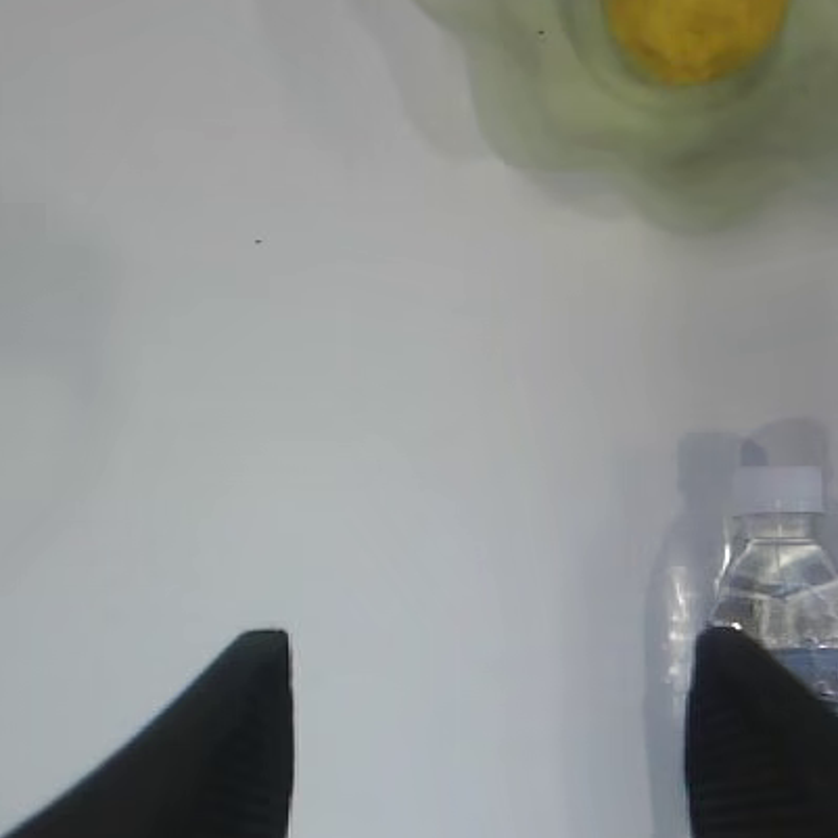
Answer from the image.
State the lateral offset of the bottle near (784,571) with respect to the gripper tips. A rough figure will do.
Right: 11 cm
In the direction the fingers point, how far is the bottle near (784,571) ahead of the jaws? A rough figure will do.
23 cm
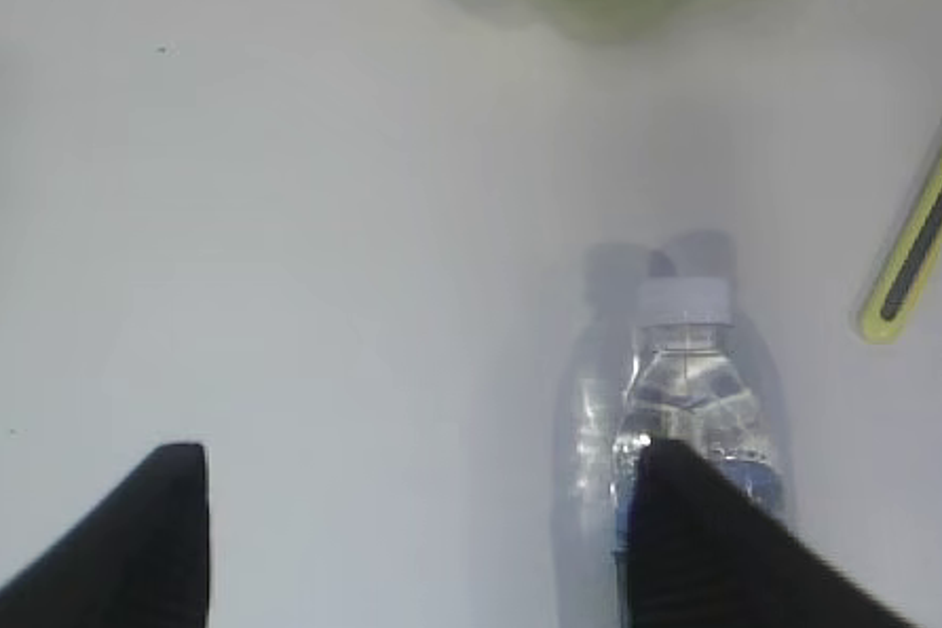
State the lateral offset of the bottle near (685,407) with respect to the gripper tips. A rough figure will do.
Right: 10 cm
In the direction the fingers point, how far is the bottle near (685,407) ahead of the jaws? A rough figure will do.
23 cm
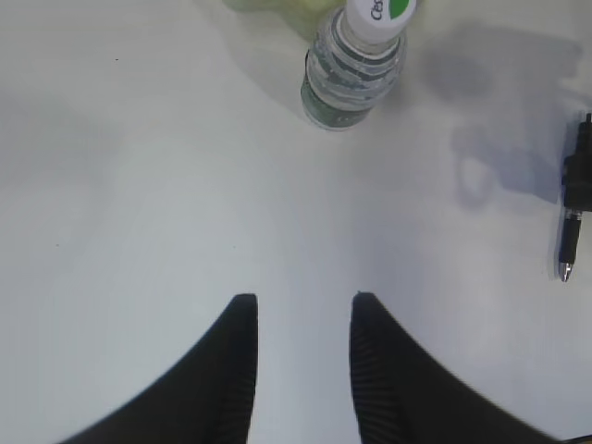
State the lateral offset of the bottle with respect to the gripper tips. A rough figure will do.
Right: 3 cm
In the direction the fingers point, how far is the bottle ahead of the jaws? A rough figure will do.
17 cm
